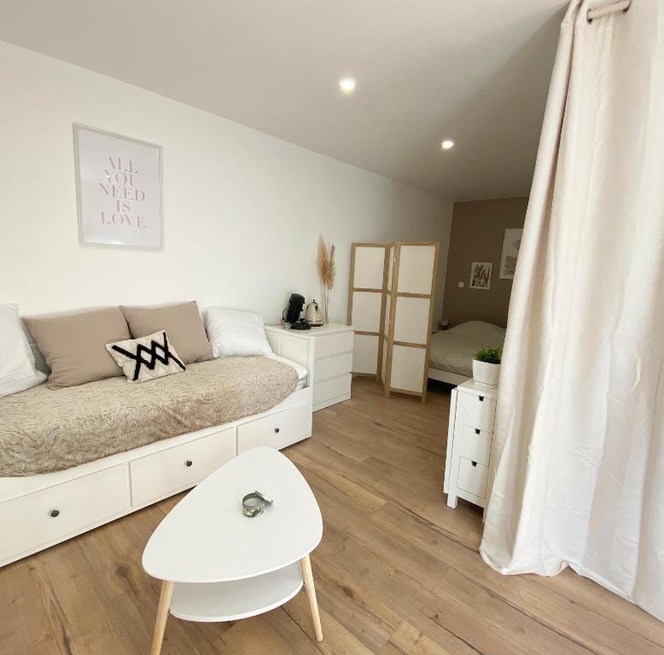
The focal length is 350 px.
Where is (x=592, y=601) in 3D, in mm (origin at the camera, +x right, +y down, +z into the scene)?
(1044, 1098, 1396)

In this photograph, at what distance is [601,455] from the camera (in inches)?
55.5

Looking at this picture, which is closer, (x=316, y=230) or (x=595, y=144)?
(x=595, y=144)

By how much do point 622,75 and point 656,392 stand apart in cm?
116

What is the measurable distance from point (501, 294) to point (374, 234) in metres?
2.10

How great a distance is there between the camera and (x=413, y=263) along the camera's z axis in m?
3.43

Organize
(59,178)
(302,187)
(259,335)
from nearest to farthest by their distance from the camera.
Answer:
(59,178), (259,335), (302,187)

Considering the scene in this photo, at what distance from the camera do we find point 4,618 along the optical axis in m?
1.22

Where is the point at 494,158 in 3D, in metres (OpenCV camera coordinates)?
(1.51, -1.57, 3.23)

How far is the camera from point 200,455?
1957 mm

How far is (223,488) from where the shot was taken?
4.37 feet

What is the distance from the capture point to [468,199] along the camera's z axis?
5023 millimetres

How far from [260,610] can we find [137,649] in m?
0.48

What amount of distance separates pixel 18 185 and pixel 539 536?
312 centimetres

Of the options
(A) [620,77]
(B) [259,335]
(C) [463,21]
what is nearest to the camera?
(A) [620,77]

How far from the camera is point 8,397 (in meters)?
1.69

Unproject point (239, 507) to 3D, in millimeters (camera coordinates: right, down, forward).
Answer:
(-329, 639, 1240)

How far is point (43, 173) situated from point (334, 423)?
8.28 feet

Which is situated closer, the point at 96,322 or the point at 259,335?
the point at 96,322

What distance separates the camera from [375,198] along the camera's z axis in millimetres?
4078

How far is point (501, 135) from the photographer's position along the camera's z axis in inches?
107

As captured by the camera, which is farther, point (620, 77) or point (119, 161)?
point (119, 161)

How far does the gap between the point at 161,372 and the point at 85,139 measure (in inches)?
57.0
